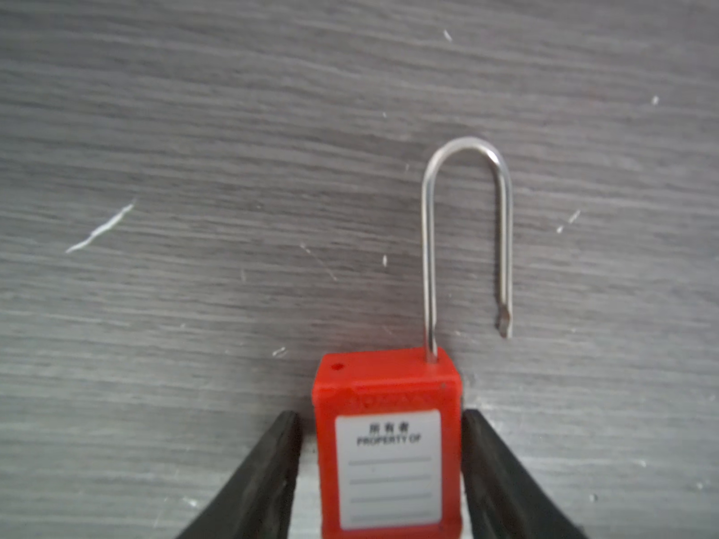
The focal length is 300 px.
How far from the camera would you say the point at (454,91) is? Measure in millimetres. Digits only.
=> 85
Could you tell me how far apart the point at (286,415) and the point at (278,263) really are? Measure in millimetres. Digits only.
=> 42
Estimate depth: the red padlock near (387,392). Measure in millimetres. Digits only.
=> 78
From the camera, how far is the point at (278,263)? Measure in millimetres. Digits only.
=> 93
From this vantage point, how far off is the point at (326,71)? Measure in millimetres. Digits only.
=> 85
